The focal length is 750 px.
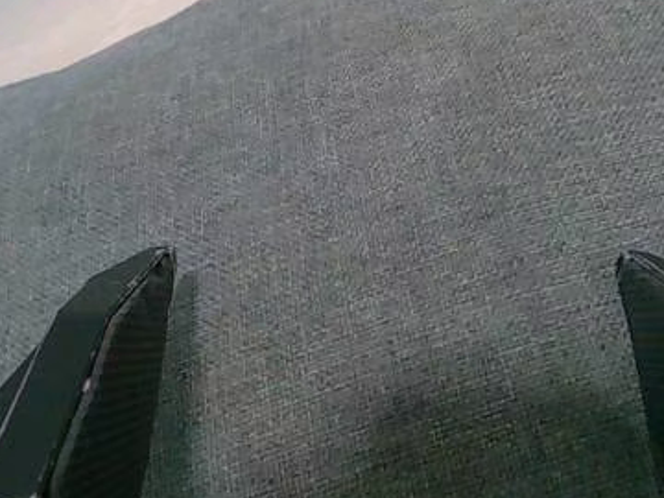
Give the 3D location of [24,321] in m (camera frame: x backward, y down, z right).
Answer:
(-0.125, 0.012, -0.051)

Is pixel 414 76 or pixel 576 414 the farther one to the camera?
pixel 414 76

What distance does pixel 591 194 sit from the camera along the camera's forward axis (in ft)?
0.37

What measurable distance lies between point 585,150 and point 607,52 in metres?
0.02

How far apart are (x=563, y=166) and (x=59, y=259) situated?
3.40 inches

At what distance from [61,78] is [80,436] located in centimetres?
11.9

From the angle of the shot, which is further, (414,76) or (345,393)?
(414,76)

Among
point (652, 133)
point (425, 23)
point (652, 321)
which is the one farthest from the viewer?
point (425, 23)

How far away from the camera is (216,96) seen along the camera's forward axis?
0.15 m

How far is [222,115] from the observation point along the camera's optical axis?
0.467ft

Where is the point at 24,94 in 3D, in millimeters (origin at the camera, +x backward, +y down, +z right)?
(-171, -36, -72)

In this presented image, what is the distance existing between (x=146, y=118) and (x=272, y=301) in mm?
54

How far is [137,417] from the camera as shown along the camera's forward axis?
0.297 ft

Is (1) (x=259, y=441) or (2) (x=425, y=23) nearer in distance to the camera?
(1) (x=259, y=441)

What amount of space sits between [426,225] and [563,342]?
0.03 meters

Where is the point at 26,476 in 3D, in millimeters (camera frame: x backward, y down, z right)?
(-70, 20, -28)

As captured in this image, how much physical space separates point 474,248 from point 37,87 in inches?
4.51

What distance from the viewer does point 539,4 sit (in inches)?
5.31

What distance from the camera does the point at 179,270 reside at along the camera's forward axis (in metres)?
0.12

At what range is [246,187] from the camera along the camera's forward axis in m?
0.13

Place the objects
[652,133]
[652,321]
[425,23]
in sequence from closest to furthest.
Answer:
[652,321]
[652,133]
[425,23]

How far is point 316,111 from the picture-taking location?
0.14 metres

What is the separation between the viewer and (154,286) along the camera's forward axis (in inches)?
4.07
